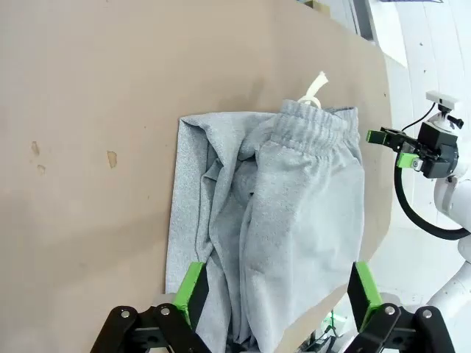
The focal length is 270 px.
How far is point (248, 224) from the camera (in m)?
0.23
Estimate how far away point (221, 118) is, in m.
0.24
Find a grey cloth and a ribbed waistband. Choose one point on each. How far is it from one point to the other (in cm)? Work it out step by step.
Grey cloth: at (267, 202), depth ~ 22.1 cm
Ribbed waistband: at (307, 129), depth ~ 21.5 cm
Difference in the image plane ~ 7.0 cm
Depth difference = 22.1 - 21.5 = 0.6 cm
Distance = sqrt(difference in the image plane**2 + depth difference**2) = sqrt(7.0**2 + 0.6**2) = 7.0 cm
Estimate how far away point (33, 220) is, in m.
0.14
